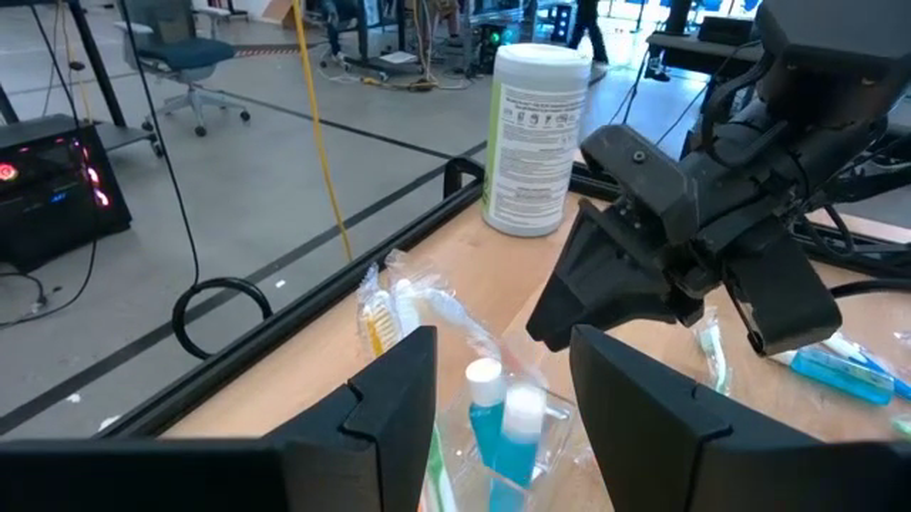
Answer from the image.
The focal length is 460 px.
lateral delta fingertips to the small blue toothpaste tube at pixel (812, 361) Estimate: 0.30m right.
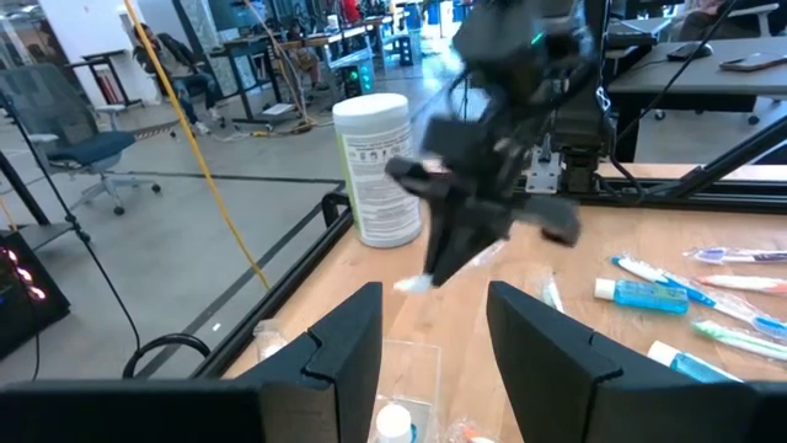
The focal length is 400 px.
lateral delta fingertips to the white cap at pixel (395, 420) Estimate: 0.01m left.
